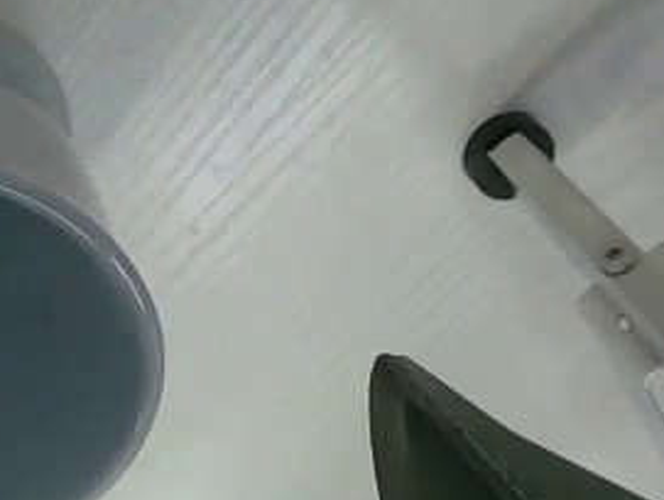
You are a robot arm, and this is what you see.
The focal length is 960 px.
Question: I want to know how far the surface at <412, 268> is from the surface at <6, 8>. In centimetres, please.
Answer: roughly 13.6 cm

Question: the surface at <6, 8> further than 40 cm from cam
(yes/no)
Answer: no

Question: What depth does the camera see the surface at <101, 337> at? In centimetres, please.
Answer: roughly 16.2 cm

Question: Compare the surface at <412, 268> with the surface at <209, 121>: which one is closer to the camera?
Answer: the surface at <209, 121>

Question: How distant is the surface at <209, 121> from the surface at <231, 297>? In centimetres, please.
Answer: roughly 5.6 cm

